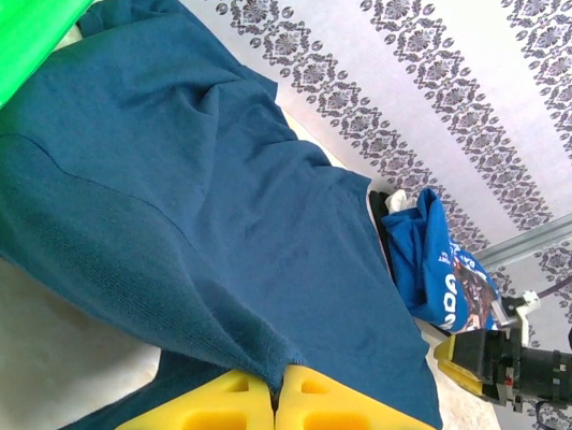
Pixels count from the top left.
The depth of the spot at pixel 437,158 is 0.748 m.
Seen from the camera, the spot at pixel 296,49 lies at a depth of 0.574 m.
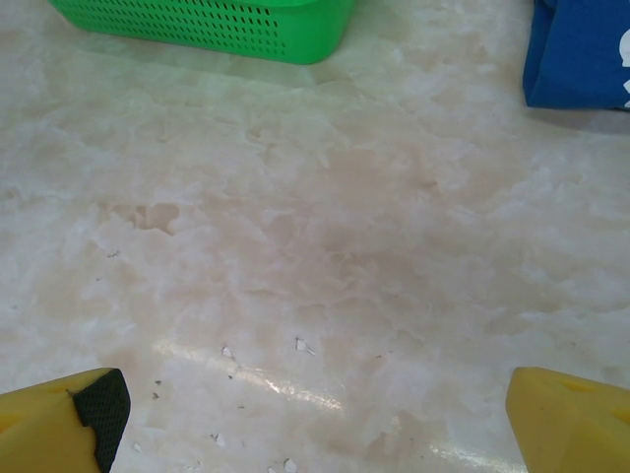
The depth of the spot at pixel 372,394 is 0.245 m.
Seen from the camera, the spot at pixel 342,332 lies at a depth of 0.262 m.
